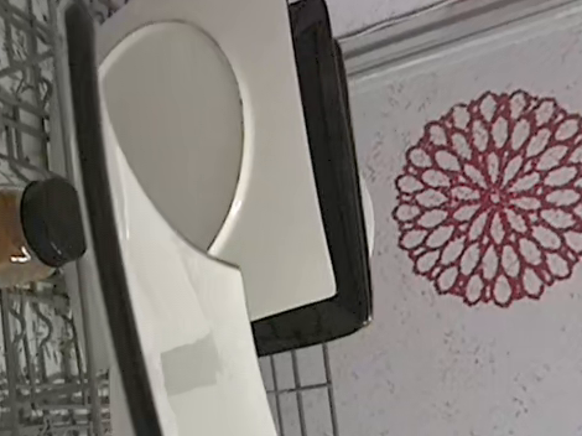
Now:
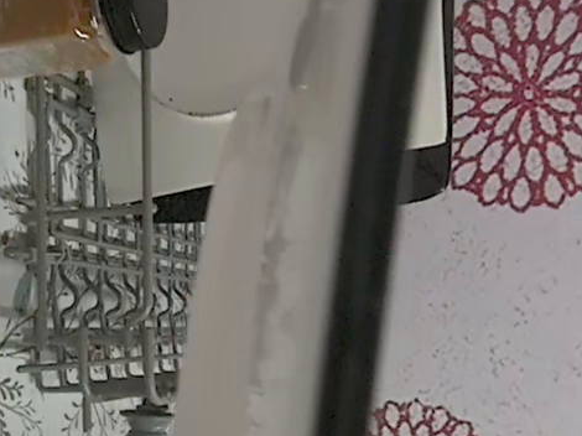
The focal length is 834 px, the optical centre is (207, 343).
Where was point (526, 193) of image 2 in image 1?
[507, 289]
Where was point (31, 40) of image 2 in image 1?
out of view
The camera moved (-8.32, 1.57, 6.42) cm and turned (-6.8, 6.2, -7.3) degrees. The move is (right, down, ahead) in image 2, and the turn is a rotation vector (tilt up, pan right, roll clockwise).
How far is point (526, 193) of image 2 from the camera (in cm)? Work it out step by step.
Match in image 1: (507, 289)
Lens distortion: small, but non-square pixels can throw off triangulation
Depth by eye ≈ 79.6 cm
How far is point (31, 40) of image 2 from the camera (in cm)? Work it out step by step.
Match in image 1: out of view, so can't triangulate
Depth by eye ≈ 35.4 cm
